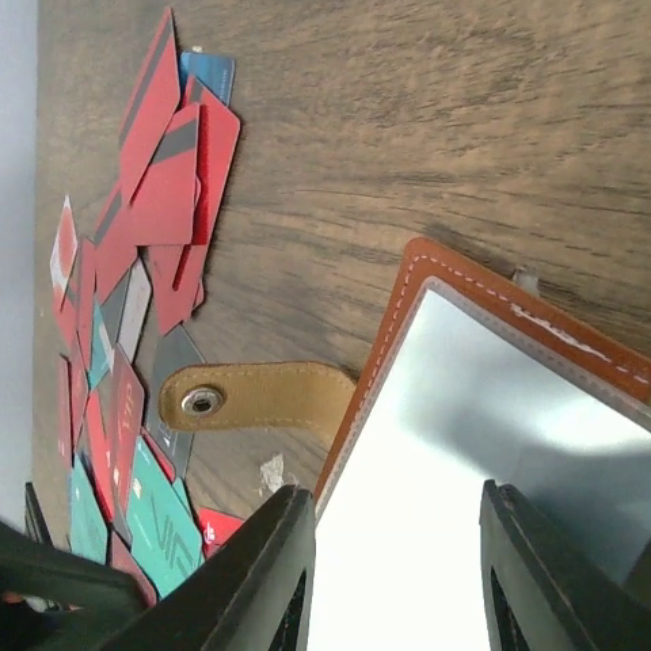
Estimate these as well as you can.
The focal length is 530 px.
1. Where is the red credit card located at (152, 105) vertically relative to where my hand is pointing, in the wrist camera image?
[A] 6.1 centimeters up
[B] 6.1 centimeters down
[A]
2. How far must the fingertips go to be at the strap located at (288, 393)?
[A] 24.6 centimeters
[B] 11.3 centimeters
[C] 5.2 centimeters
[C]
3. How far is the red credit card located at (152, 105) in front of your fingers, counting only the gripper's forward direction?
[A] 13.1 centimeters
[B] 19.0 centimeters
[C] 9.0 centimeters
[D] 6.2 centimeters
[B]
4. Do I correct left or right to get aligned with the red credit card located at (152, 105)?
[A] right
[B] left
[B]
